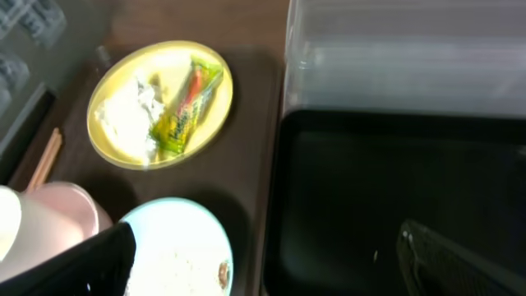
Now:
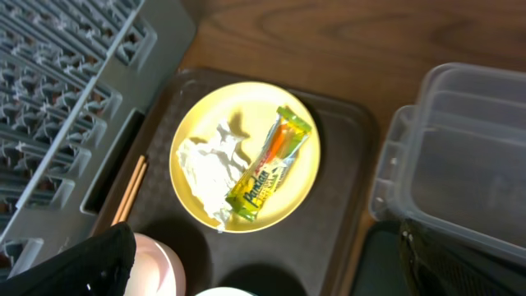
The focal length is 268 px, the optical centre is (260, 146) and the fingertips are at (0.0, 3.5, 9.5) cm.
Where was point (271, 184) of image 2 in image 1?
[192, 119]
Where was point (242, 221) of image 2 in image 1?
[169, 157]
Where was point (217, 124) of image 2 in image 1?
[134, 81]
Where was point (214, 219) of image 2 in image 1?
[140, 160]
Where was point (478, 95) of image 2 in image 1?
out of view
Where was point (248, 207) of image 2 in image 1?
[174, 142]
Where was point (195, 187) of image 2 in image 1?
[116, 139]
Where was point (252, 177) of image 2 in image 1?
[174, 115]
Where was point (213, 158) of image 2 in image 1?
[132, 104]
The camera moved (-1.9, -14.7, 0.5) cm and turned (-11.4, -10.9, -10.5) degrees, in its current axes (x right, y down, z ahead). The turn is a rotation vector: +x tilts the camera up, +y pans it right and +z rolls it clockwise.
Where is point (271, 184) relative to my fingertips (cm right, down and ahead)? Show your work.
Same point in image 1: (192, 119)
Lens distortion: small
With the camera's turn undone = (192, 119) rotated by (11.4, 10.9, 10.5) degrees = (253, 57)
Shift in y = 57 − 184 = -127 px
Pixels from centre = 57 − 146 = -89 px
Depth = (focal length × move down − pixels from centre × move ahead) ÷ shift = (268 × (-14.7) − (-89) × 0.5) ÷ (-127) = (-3939.6 − (-44.5)) ÷ (-127) = -3895.1 ÷ (-127) = 30.7 cm
Right of the camera = (x − centre x) × depth ÷ focal length = (271 − 260) × 30.7 ÷ 268 = 1.3 cm
Down from the camera = (y − centre y) × depth ÷ focal length = (184 − 146) × 30.7 ÷ 268 = 4.4 cm
From the fingertips = (right, down, depth) − fingertips = (1.3, 4.4, 30.7) − (0.0, 3.5, 9.5) = (1.3, 0.9, 21.2) cm
Would the fingertips close on that exact spot? no
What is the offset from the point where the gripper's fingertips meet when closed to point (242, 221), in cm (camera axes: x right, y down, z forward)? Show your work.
Same point in image 1: (169, 157)
Lens distortion: small
With the camera's turn undone = (169, 157) rotated by (11.4, 10.9, 10.5) degrees = (226, 92)
Shift in y = 92 − 221 = -129 px
Pixels from centre = 92 − 146 = -54 px
Depth = (focal length × move down − pixels from centre × move ahead) ÷ shift = (268 × (-14.7) − (-54) × 0.5) ÷ (-129) = (-3939.6 − (-27)) ÷ (-129) = -3912.6 ÷ (-129) = 30.3 cm
Right of the camera = (x − centre x) × depth ÷ focal length = (242 − 260) × 30.3 ÷ 268 = -2.0 cm
Down from the camera = (y − centre y) × depth ÷ focal length = (221 − 146) × 30.3 ÷ 268 = 8.5 cm
From the fingertips = (right, down, depth) − fingertips = (-2.0, 8.5, 30.3) − (0.0, 3.5, 9.5) = (-2.0, 5.0, 20.8) cm
Would the fingertips close on that exact spot? no
